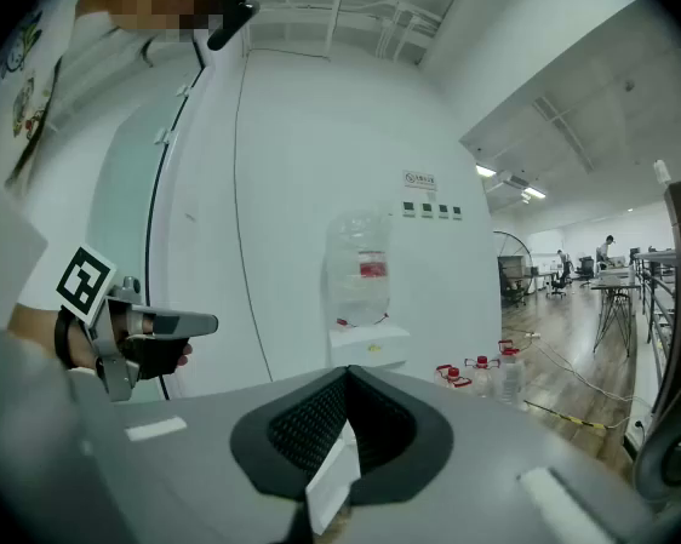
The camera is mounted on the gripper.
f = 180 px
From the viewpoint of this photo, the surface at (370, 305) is 69.0 centimeters away.
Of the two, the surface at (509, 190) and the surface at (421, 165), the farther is the surface at (509, 190).
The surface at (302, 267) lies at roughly 88.0 centimeters from the camera.
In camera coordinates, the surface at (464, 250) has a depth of 109.3 centimeters.
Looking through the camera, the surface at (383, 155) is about 104.2 centimeters away.
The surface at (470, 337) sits 103.8 centimeters from the camera.
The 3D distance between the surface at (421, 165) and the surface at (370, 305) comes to 105.5 centimeters.
